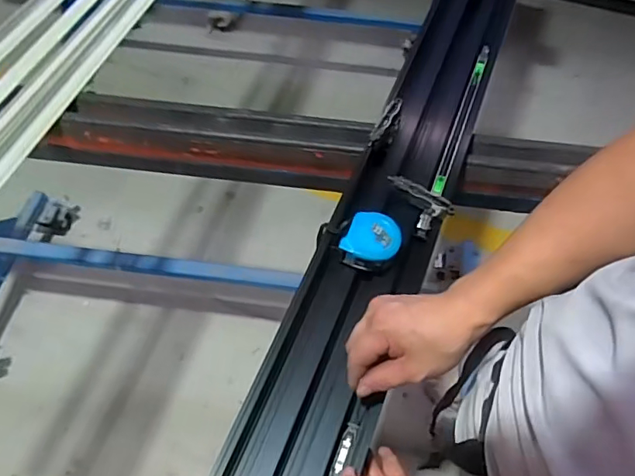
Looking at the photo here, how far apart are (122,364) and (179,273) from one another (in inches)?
17.43

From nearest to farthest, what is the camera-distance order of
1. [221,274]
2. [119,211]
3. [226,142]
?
[226,142]
[221,274]
[119,211]

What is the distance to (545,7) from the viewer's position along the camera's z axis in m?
2.350

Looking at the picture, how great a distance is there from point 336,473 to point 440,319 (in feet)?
0.655

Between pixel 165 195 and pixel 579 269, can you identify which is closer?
pixel 579 269

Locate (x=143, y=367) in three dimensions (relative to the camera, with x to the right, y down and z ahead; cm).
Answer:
(-50.1, 37.4, 148.8)

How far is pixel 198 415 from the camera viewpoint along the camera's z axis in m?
1.408

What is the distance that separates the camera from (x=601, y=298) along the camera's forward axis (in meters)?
0.346

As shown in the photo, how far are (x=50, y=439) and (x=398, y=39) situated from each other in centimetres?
193.7

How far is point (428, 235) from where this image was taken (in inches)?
25.54

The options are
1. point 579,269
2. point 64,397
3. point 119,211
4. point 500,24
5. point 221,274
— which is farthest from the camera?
point 119,211

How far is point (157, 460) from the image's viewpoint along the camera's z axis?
1346 mm

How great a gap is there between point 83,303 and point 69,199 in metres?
0.372

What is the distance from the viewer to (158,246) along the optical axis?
1784mm

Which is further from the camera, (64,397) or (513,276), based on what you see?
(64,397)

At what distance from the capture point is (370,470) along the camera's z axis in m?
0.537

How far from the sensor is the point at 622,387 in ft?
0.949

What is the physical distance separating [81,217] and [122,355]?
20.61 inches

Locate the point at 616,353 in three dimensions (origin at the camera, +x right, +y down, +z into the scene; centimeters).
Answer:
(18.4, 7.1, 30.2)

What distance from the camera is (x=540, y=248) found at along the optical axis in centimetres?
42.5

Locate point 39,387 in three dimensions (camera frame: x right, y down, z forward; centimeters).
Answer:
(-77.9, 41.9, 145.6)

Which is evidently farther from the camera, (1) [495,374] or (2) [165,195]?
(2) [165,195]

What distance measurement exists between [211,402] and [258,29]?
1.643 metres
